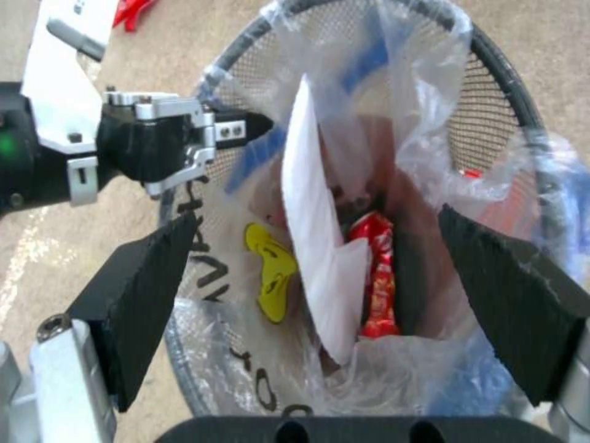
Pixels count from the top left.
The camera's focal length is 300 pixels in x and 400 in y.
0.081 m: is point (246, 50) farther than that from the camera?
Yep

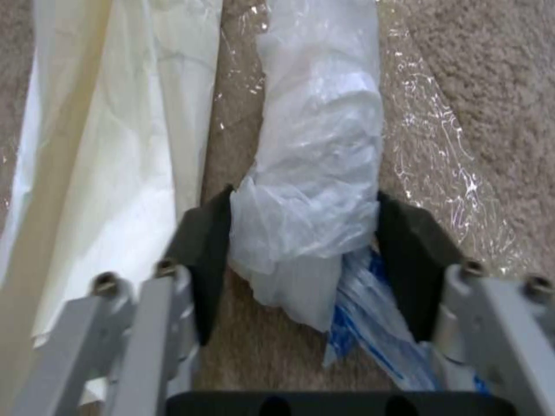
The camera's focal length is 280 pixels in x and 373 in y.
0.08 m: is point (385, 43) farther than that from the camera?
Yep

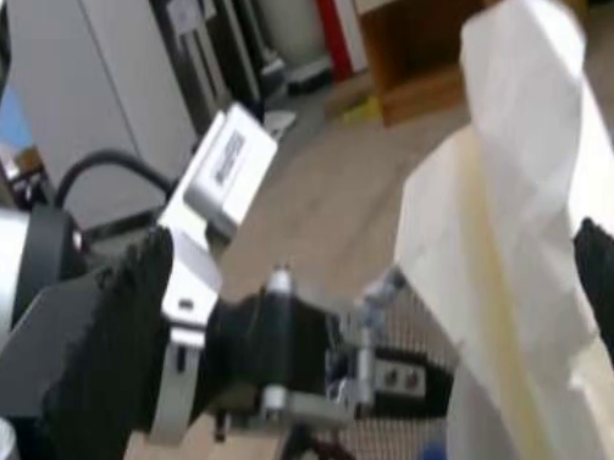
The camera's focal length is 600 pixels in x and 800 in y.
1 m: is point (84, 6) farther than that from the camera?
Yep

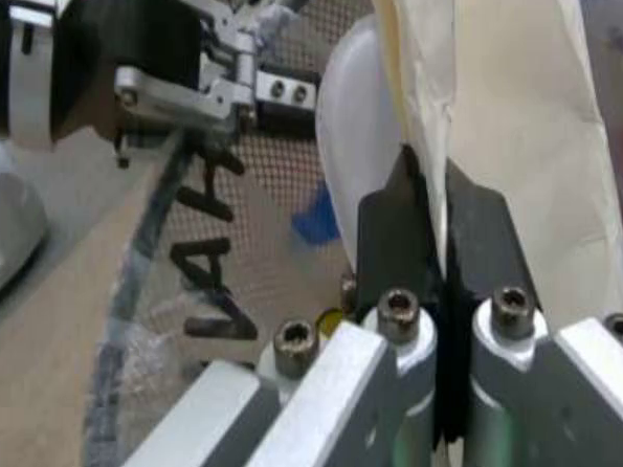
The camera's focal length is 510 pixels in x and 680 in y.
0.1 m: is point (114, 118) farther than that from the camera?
Yep

